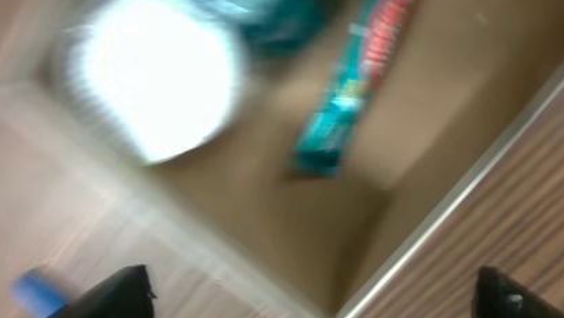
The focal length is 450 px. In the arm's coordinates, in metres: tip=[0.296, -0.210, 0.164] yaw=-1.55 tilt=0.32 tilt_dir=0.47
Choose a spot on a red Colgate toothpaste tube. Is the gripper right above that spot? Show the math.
Red Colgate toothpaste tube: pixel (376, 28)
Going straight down, the gripper lands at: (355, 138)
Offset right in the picture ≈ 0.010 m
Offset up in the picture ≈ 0.065 m
Picture right, in the arm's axes = (cos(yaw), sin(yaw)) = (cos(-1.55), sin(-1.55)) = (0.021, -1.000)
Picture up, in the arm's axes = (-sin(yaw), cos(yaw)) = (1.000, 0.021)
Move = offset right × picture right + offset up × picture up = 0.010 × (0.021, -1.000) + 0.065 × (1.000, 0.021) = (0.065, -0.009) m
New position = tip + move = (0.296, -0.210) + (0.065, -0.009) = (0.361, -0.219) m
Length of the move = √(0.065² + (-0.009)²) = 0.066 m
Lined up (within 0.02 m)? 0.066 ≥ 0.02, so no
